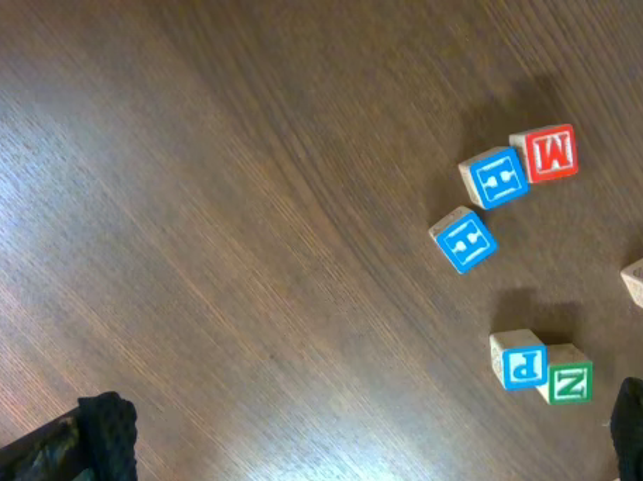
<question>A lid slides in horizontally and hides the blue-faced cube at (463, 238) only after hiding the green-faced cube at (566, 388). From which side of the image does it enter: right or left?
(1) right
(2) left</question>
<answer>(1) right</answer>
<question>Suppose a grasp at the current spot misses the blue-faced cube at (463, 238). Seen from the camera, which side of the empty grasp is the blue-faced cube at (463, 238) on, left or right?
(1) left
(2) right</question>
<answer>(2) right</answer>
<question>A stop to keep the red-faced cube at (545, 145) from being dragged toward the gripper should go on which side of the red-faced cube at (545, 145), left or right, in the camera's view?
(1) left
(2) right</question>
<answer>(1) left</answer>
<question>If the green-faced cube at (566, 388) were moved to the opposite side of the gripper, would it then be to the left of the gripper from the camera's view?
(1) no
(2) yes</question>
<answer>(2) yes</answer>
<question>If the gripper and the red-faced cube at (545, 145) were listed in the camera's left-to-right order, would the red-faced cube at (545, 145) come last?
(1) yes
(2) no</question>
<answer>(1) yes</answer>
